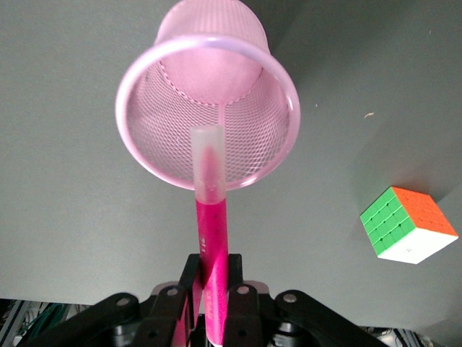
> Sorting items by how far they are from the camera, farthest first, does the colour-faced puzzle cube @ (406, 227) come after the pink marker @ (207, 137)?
No
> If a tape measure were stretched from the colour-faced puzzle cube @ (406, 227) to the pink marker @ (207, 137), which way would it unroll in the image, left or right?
Left
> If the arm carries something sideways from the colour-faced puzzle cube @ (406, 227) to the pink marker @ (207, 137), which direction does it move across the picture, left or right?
Left
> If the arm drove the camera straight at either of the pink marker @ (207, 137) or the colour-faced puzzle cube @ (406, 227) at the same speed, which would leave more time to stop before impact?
The colour-faced puzzle cube
